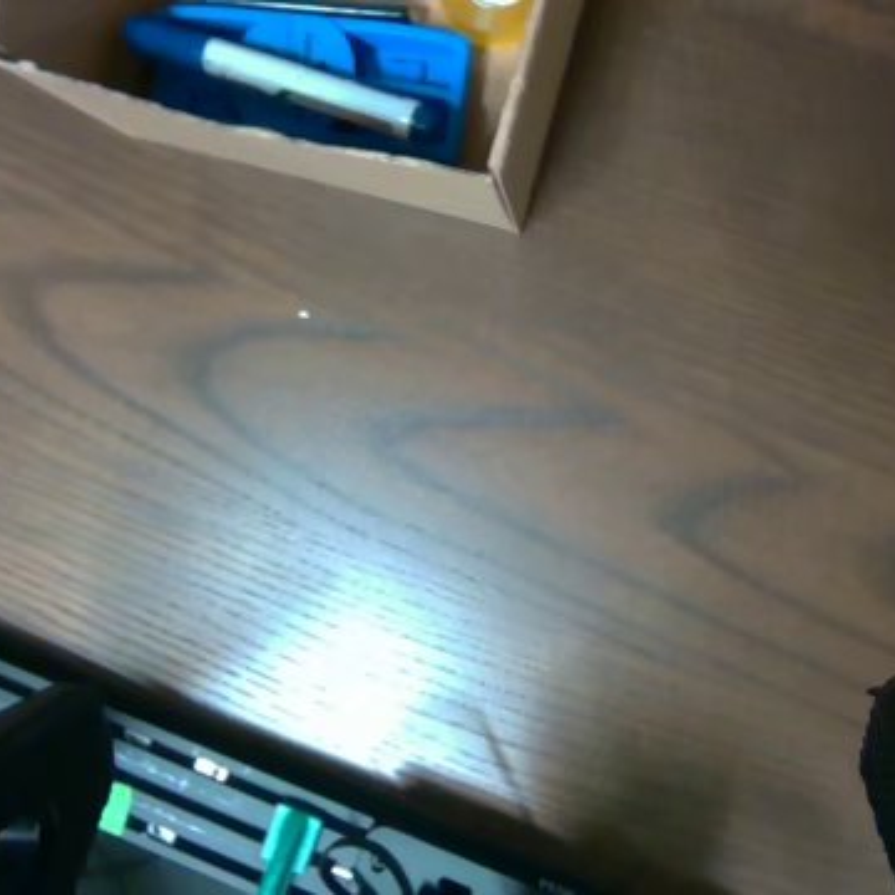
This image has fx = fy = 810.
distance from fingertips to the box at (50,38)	32.6 centimeters
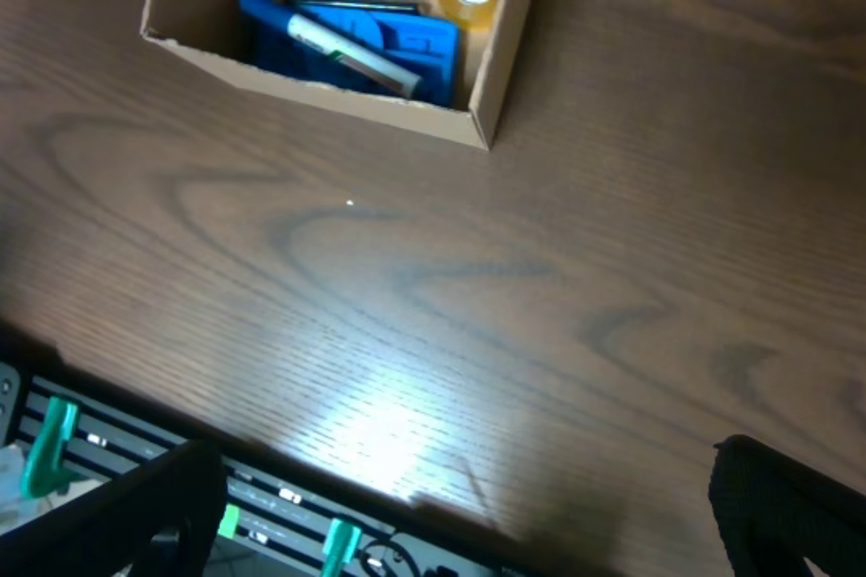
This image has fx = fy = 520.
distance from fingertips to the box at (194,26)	33.3 centimeters
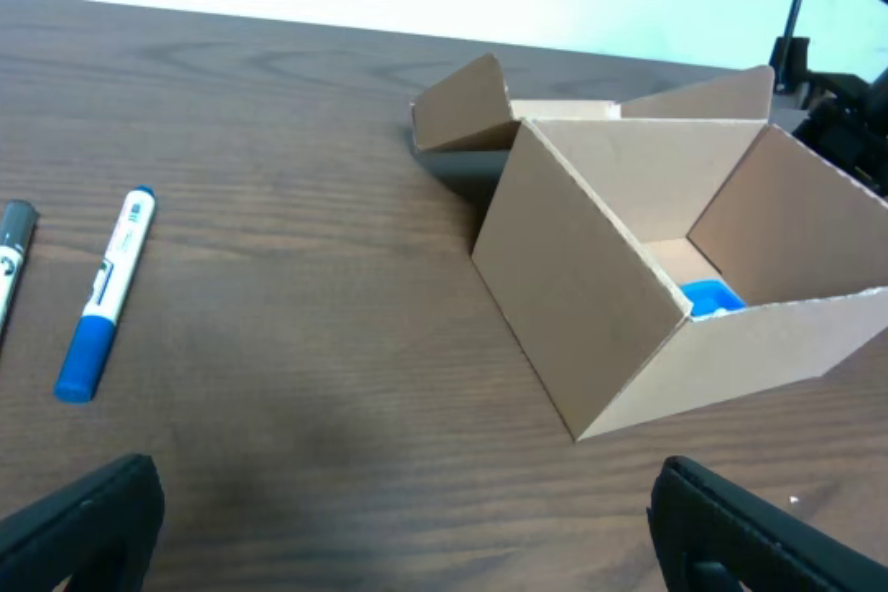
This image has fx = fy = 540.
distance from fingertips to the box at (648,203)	33.9 centimeters
